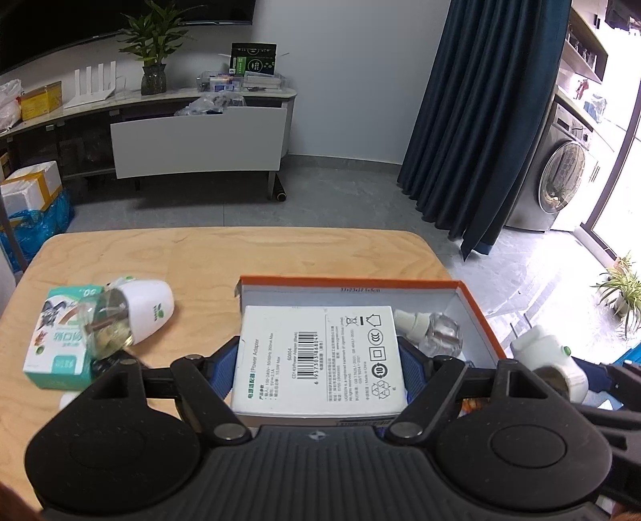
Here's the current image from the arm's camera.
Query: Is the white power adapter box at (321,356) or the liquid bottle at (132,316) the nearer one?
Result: white power adapter box
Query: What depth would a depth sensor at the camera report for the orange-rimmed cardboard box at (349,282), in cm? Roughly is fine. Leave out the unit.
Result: 27
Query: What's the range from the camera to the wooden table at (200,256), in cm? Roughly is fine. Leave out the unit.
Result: 33
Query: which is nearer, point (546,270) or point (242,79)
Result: point (242,79)
